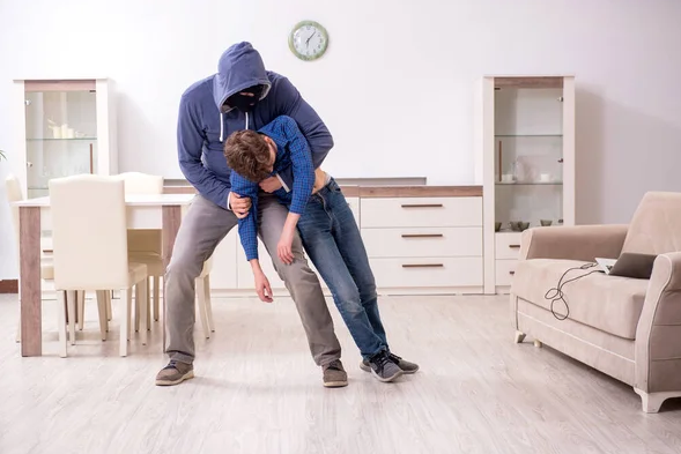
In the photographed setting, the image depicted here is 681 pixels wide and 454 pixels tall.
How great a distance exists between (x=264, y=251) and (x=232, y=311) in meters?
0.66

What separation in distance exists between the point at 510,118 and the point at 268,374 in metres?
3.28

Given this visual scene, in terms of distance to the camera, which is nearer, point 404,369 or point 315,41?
point 404,369

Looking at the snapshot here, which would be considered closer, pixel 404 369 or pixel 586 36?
pixel 404 369

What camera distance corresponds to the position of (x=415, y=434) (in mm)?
2734

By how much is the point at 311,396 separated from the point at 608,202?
4085 millimetres

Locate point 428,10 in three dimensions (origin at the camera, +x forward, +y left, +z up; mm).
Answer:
(6466, -654, 1609)

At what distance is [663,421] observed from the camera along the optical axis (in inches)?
113

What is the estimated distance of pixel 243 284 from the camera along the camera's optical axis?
6.11m

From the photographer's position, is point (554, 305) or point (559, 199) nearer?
point (554, 305)

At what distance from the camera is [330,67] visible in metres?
6.46

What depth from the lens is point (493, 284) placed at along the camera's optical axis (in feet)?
20.1

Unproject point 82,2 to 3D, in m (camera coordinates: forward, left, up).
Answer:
(6.44, 1.91, 1.66)

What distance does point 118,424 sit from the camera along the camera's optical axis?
2885 mm

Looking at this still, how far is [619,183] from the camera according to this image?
6605 millimetres

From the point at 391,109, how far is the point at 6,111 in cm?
286

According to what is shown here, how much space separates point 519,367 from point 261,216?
4.23 ft

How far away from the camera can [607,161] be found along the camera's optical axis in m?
6.59

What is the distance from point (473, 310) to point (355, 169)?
160cm

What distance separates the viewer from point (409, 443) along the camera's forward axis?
2.65 metres

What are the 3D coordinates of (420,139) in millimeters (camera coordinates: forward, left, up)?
(6510, -598, 658)
